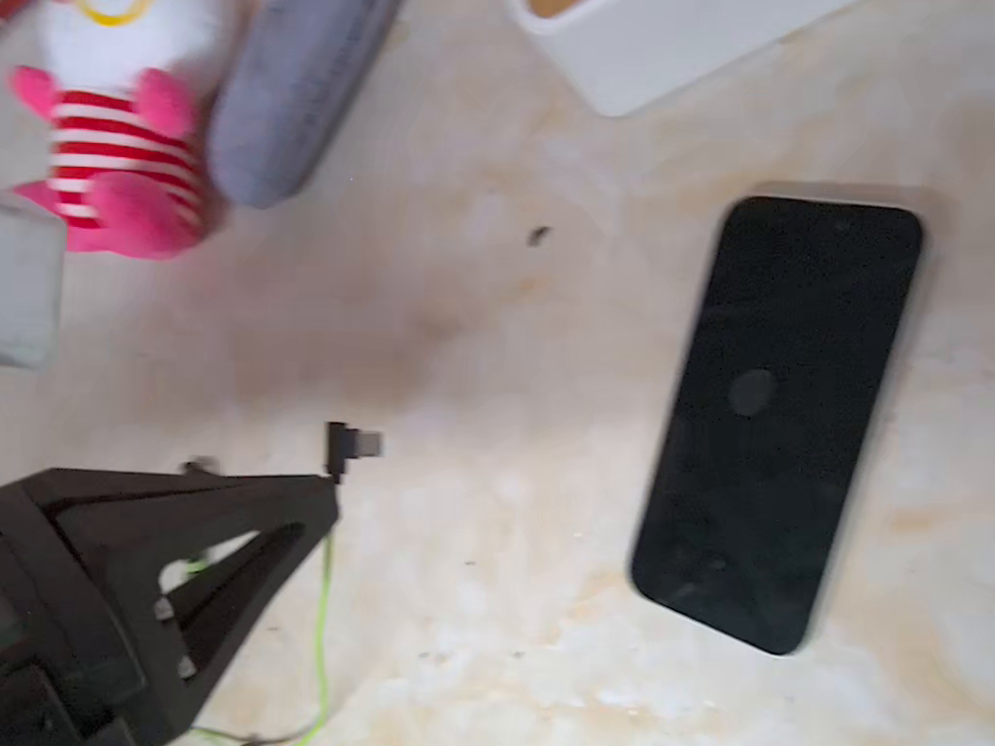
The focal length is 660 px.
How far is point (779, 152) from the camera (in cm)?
25.3
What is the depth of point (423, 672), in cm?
32.3
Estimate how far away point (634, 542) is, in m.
0.265
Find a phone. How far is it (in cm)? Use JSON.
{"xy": [811, 275], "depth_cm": 23.6}
